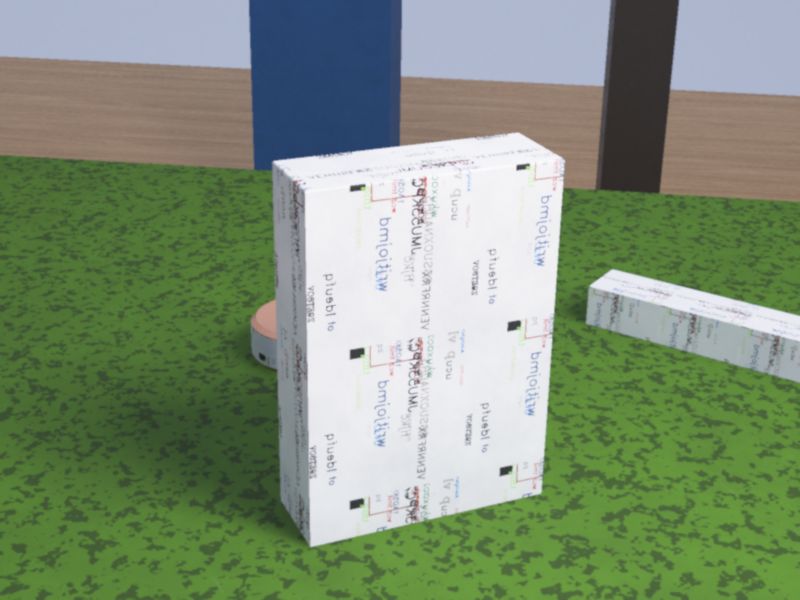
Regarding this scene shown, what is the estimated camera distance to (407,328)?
2.592 feet

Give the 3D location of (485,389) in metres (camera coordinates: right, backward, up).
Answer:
(0.054, -0.832, -0.057)

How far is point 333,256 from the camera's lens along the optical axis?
750 millimetres

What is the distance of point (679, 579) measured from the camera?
80.0 centimetres

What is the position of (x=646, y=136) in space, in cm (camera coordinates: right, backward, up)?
(47.8, -253.7, 31.7)

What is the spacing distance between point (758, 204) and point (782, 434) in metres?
0.512

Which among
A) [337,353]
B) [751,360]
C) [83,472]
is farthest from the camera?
[751,360]

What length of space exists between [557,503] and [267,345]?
282mm

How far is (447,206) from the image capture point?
0.768m

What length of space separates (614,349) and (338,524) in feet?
1.170

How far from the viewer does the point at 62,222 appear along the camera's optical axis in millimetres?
1339

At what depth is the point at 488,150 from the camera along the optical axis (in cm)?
80.1

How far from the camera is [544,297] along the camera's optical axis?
82.2cm

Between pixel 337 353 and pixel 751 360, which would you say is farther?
pixel 751 360

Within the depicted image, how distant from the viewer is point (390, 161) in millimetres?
778

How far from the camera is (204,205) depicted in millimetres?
1392

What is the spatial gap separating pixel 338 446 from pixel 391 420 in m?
0.037

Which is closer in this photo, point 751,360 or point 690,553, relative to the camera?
point 690,553

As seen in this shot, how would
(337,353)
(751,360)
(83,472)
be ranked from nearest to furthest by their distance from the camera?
(337,353) < (83,472) < (751,360)

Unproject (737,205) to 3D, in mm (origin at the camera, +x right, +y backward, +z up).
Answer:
(366, -1418, 102)

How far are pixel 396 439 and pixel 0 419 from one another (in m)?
0.328

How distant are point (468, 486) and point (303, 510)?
0.363 ft
